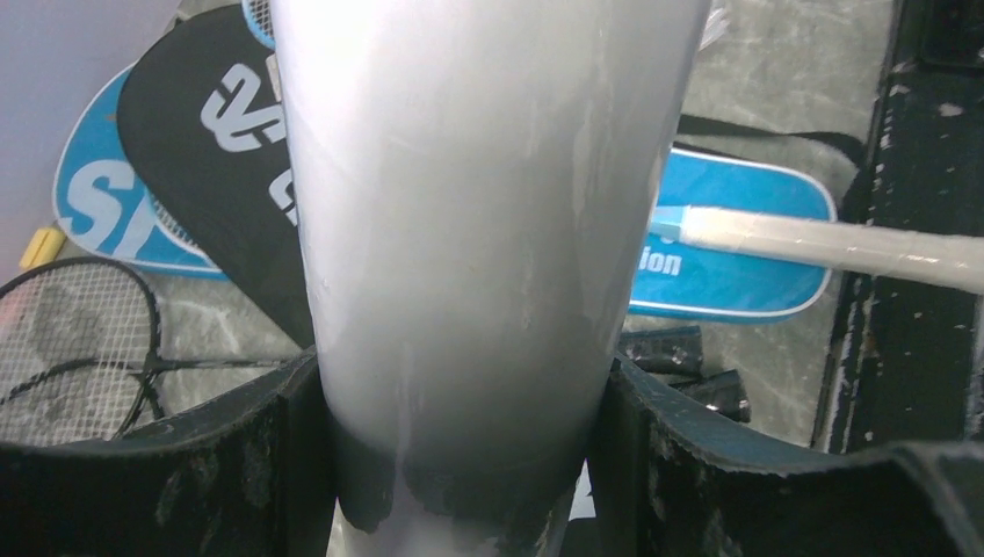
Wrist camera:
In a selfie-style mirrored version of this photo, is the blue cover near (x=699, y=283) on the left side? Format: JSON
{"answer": "yes"}
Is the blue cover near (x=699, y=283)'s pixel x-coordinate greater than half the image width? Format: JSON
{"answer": "yes"}
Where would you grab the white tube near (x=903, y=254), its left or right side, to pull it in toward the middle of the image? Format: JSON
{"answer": "left"}
